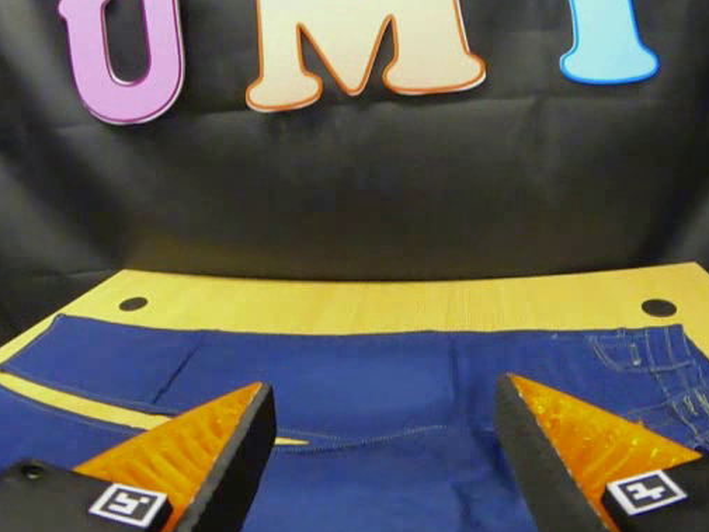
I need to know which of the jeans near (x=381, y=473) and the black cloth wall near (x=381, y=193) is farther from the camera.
black cloth wall
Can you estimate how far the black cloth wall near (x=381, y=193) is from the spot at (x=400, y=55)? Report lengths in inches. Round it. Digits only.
10
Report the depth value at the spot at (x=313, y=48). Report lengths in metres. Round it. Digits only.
0.63
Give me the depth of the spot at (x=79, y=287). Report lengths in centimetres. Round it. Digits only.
92
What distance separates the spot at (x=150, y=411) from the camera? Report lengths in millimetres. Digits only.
492
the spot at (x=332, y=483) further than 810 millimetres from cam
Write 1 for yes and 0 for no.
0
